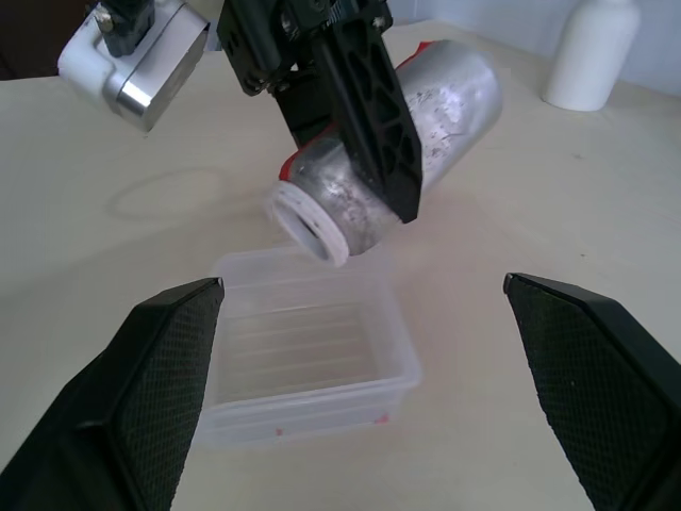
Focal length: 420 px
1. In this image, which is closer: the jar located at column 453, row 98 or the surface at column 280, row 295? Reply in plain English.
Pretty sure it's the jar located at column 453, row 98.
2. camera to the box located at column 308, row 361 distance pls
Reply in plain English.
About 23.0 centimeters.
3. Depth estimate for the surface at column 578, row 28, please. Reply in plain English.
That's 47.9 centimeters.
